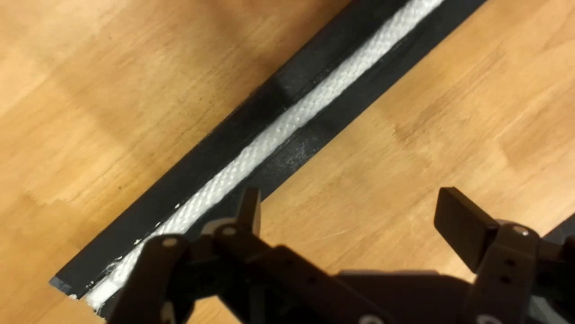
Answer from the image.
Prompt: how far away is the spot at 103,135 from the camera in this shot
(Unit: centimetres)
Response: 29.0 centimetres

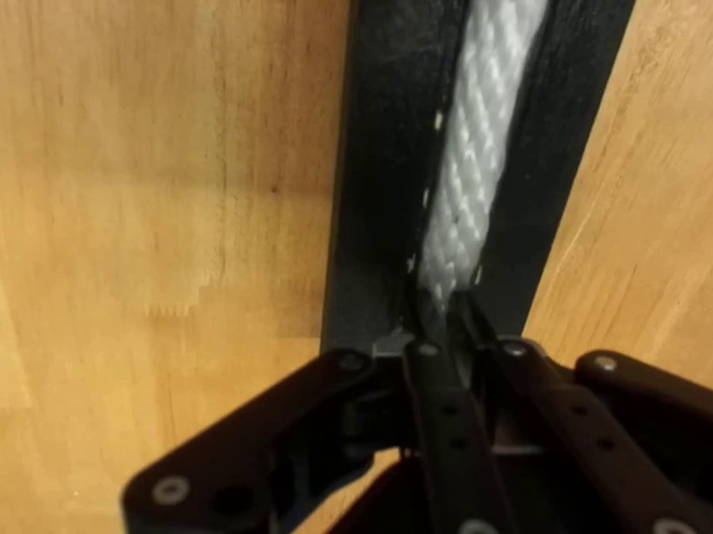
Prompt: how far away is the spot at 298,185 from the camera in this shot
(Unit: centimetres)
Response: 20.7 centimetres

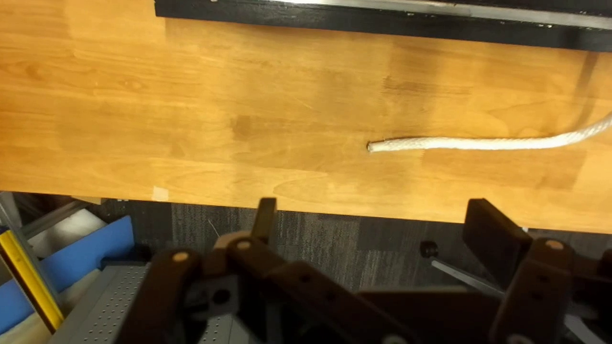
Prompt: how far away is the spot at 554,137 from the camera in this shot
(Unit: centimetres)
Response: 53.5 centimetres

